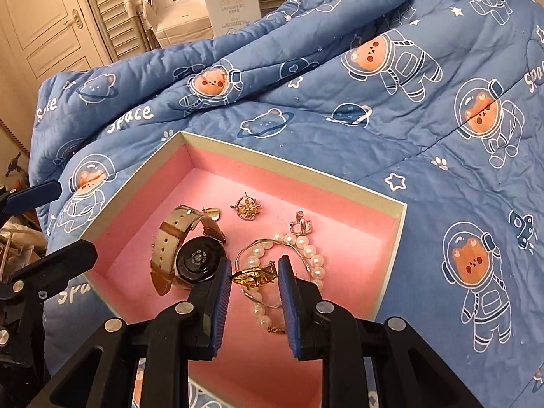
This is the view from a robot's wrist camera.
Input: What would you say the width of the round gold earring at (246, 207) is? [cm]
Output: approx. 2.0 cm
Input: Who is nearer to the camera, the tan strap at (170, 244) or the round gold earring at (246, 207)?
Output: the tan strap
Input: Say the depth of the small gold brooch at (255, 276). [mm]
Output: approx. 139 mm
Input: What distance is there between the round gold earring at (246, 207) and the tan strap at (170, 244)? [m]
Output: approx. 0.081 m
